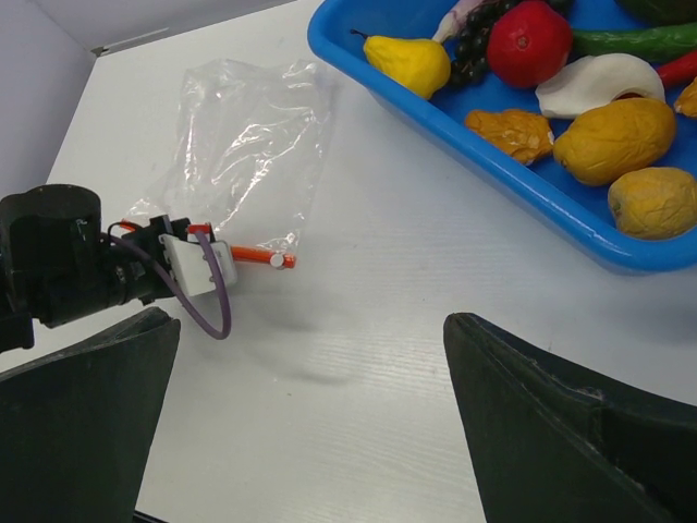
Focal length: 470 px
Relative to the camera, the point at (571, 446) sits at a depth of 7.9 centimeters.
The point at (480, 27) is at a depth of 49.3 centimeters.
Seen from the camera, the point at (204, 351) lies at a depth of 52.4 centimeters.
